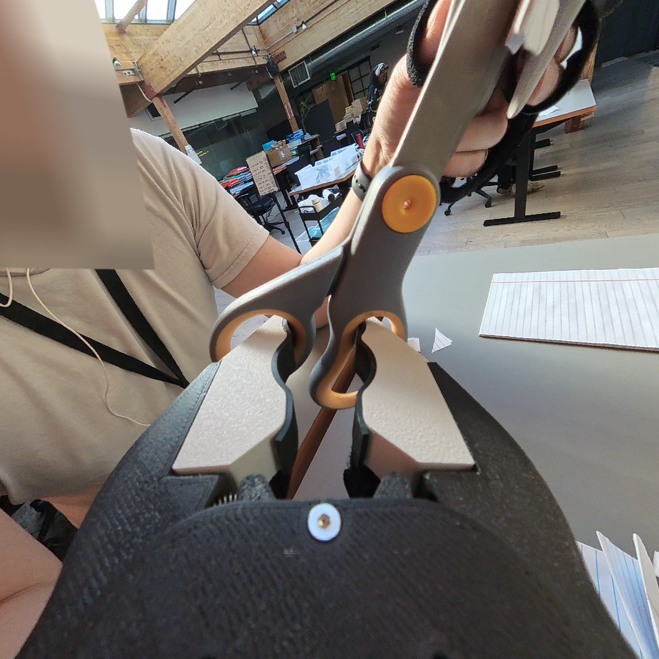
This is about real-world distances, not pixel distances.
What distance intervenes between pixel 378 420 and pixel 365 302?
0.168 feet

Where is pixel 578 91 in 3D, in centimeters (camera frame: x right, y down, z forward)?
(200.1, -191.5, 222.1)

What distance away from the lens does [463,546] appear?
47 mm

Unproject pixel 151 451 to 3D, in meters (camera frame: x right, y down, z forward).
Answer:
(-0.043, 0.029, 0.066)

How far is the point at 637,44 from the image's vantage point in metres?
4.865

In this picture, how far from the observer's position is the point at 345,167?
3.043m

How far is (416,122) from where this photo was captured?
85 mm

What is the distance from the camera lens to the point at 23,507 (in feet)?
5.023

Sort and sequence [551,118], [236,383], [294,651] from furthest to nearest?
[551,118] > [236,383] > [294,651]

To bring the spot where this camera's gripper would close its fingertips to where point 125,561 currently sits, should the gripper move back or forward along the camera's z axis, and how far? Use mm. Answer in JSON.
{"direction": "back", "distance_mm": 105}

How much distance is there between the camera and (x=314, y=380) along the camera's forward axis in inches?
5.09

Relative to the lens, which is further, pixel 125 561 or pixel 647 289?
pixel 647 289

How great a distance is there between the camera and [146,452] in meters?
0.066

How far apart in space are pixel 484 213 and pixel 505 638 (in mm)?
3378

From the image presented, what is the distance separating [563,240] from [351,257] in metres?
2.661

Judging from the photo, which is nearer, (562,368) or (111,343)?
(562,368)

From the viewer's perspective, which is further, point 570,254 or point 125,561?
point 570,254

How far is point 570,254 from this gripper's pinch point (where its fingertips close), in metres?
0.399

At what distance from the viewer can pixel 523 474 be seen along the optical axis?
61 millimetres

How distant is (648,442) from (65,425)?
48.8 centimetres

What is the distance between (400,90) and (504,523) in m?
0.211

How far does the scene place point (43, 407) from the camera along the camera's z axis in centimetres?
25.3

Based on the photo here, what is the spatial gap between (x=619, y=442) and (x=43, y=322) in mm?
483

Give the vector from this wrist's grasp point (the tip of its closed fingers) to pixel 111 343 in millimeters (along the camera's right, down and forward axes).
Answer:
(-236, 28, 148)

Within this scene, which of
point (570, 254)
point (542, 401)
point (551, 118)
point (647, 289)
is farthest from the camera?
point (551, 118)

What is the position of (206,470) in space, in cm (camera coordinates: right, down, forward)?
(-2.8, 3.2, 6.3)

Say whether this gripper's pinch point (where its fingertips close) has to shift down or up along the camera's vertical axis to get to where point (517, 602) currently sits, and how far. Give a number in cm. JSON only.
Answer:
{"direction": "down", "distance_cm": 5.4}
